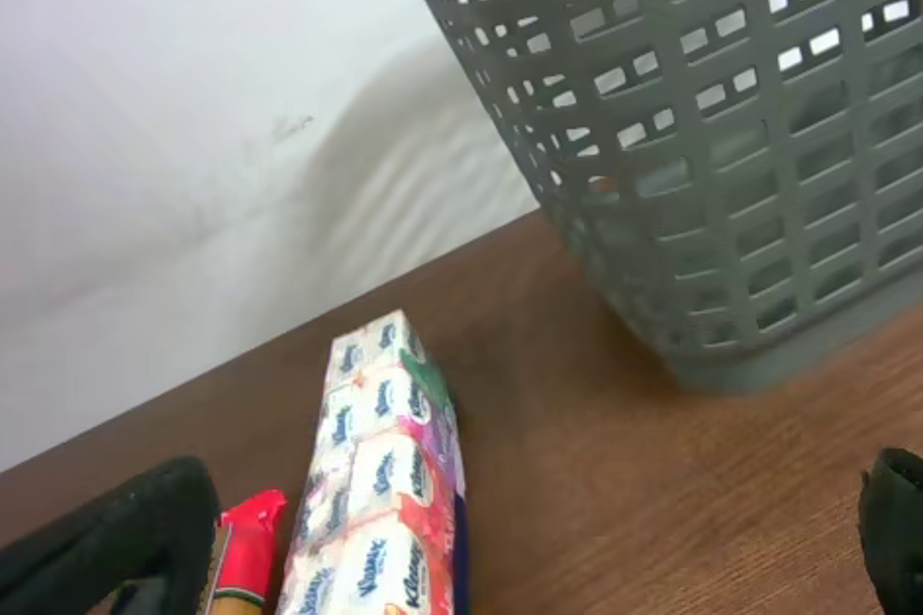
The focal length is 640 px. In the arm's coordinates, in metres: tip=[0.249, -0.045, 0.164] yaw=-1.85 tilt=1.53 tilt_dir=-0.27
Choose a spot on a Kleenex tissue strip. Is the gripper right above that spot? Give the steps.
Kleenex tissue strip: at (381, 496)
Going straight down, the gripper lands: below the image
Error right in the image ≈ -0.118 m
Error up in the image ≈ 0.120 m
Image right, in the arm's axes = (cos(yaw), sin(yaw)) = (cos(-1.85), sin(-1.85)) = (-0.276, -0.961)
Image up, in the arm's axes = (-sin(yaw), cos(yaw)) = (0.961, -0.276)
Move = error right × image right + error up × image up = -0.118 × (-0.276, -0.961) + 0.120 × (0.961, -0.276) = (0.148, 0.080) m
Goal = tip + move = (0.249, -0.045) + (0.148, 0.080) = (0.397, 0.035) m
Length of the move = √(0.148² + 0.080²) = 0.168 m
Lined up (within 0.02 m)? 0.168 ≥ 0.02, so no
